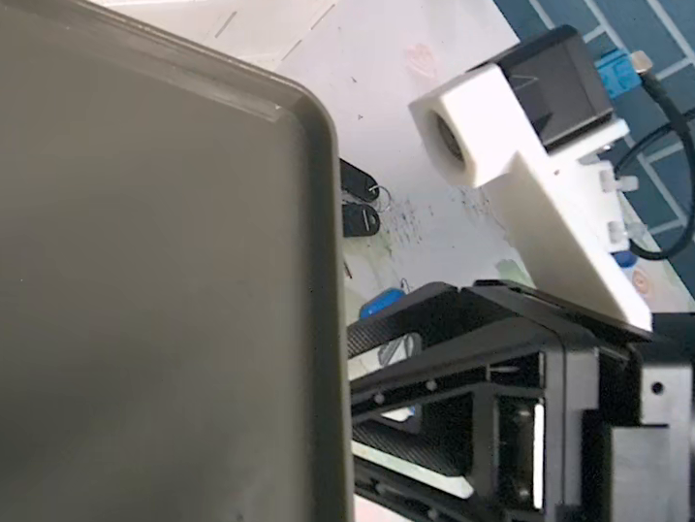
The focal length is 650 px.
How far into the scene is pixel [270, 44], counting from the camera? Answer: Around 428 mm.
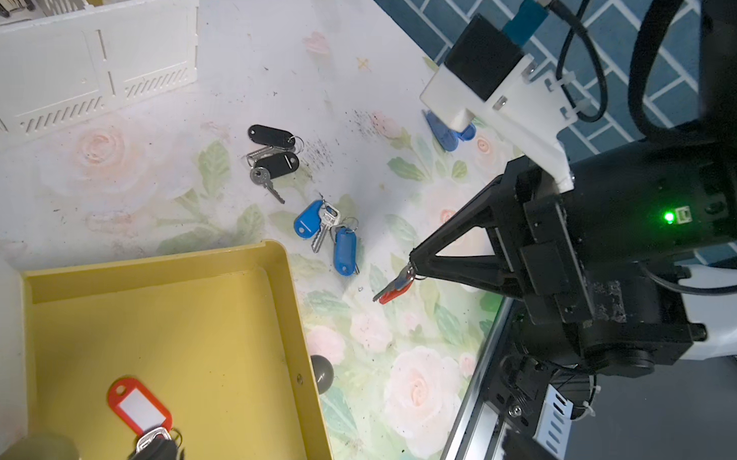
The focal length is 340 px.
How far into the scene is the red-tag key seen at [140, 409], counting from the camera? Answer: Around 218 mm.
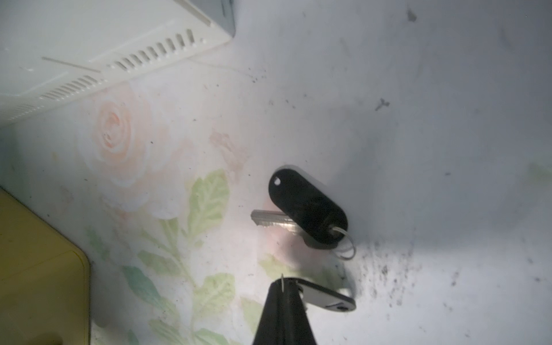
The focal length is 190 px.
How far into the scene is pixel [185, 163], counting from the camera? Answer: Around 131 mm.
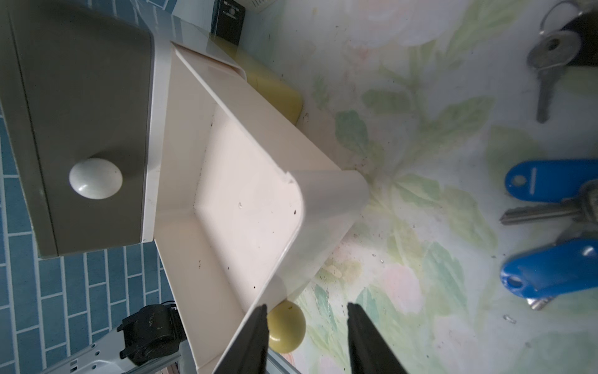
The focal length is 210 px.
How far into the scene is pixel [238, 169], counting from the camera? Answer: Around 209 mm.
